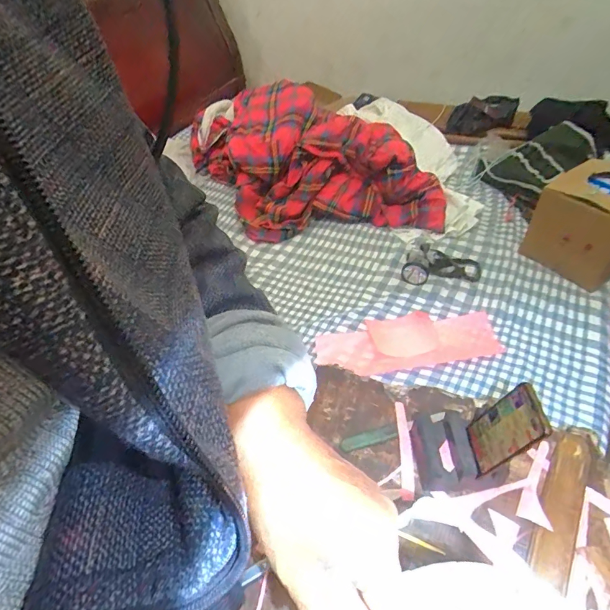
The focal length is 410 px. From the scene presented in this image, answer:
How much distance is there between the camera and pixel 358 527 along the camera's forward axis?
236 millimetres

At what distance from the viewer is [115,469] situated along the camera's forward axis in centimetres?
17.7

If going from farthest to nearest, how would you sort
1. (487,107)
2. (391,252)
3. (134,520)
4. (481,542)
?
(487,107) > (391,252) > (481,542) > (134,520)

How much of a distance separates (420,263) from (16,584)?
1.211 meters

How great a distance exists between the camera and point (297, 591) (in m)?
0.233

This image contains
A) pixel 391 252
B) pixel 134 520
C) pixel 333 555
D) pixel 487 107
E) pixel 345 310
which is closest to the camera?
pixel 134 520

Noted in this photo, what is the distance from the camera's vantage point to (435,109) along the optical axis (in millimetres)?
1884

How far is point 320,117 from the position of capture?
1.687 m

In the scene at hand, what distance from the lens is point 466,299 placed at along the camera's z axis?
3.822 feet

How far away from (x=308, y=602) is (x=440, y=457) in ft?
1.536

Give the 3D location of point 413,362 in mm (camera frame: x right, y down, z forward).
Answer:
(279, 148, 1043)

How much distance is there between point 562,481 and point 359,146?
1188 mm

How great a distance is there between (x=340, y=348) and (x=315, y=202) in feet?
2.059

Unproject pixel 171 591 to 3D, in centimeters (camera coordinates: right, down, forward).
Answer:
(-4.9, 10.4, 14.7)

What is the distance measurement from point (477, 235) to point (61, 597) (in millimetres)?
1435

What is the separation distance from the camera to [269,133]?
1619 mm

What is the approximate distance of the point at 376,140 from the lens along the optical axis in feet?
4.758

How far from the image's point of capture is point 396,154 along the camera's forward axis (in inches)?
56.74

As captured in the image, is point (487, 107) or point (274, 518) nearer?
point (274, 518)

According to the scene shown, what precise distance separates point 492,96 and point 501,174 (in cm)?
50.4

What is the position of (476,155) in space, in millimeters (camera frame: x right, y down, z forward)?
(705, -615, 1668)

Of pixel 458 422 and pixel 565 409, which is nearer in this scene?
pixel 458 422

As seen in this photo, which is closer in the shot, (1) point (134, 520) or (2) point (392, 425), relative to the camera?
(1) point (134, 520)
